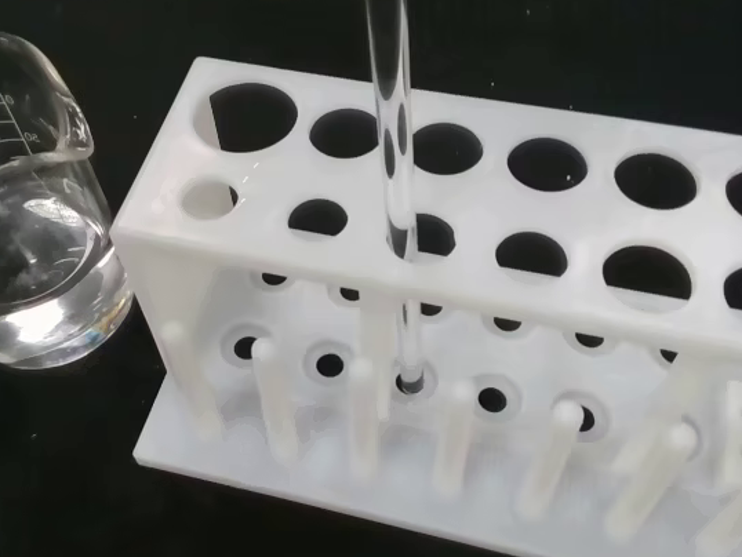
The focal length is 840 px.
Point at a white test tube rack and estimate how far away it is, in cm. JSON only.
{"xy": [556, 440], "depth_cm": 22.1}
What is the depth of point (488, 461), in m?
0.271
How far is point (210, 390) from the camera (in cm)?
26.0
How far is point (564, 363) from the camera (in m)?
0.289
